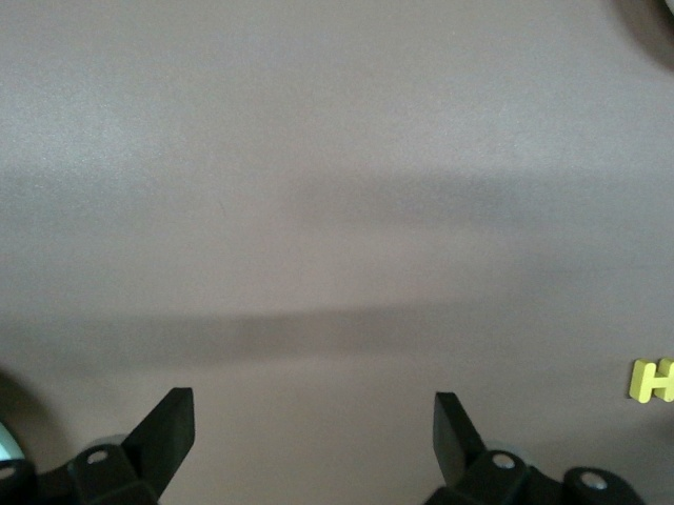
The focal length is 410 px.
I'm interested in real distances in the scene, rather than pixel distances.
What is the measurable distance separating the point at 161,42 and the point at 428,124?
15.3cm

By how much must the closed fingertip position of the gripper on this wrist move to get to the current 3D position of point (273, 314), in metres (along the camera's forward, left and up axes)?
(0.088, 0.031, 0.027)

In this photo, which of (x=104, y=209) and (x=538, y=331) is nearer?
(x=104, y=209)

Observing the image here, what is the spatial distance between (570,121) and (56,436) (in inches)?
14.66

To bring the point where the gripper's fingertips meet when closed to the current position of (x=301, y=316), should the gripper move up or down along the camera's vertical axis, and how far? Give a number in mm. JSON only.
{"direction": "up", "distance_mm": 25}

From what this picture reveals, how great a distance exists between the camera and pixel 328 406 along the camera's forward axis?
0.269 metres

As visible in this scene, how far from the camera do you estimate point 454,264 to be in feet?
0.855

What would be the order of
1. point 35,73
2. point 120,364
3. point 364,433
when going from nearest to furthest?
point 35,73 → point 120,364 → point 364,433

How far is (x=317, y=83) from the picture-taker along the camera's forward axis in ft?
0.747

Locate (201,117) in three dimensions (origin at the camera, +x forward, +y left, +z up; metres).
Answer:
(0.224, 0.076, 0.077)

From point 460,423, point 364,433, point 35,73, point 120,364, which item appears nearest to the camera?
point 460,423

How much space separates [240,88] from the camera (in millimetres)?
223

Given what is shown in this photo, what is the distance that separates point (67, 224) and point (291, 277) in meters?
0.128

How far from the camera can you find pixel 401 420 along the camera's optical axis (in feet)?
0.914

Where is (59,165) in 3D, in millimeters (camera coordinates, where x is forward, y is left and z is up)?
(219, 152, 50)

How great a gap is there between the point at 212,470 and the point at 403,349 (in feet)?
0.492

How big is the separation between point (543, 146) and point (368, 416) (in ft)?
0.682

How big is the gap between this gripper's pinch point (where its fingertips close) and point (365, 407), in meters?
0.119

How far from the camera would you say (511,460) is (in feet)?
0.340

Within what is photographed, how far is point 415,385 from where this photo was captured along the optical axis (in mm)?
275

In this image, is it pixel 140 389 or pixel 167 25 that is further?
pixel 140 389

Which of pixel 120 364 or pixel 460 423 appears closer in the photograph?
pixel 460 423

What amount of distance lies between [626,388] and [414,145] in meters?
0.241

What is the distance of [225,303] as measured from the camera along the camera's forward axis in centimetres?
24.7

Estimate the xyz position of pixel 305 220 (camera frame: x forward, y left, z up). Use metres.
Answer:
(0.243, 0.020, 0.022)

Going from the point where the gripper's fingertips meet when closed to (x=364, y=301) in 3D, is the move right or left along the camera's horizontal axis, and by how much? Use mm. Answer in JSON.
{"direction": "right", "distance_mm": 26}

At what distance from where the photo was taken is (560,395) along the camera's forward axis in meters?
0.292
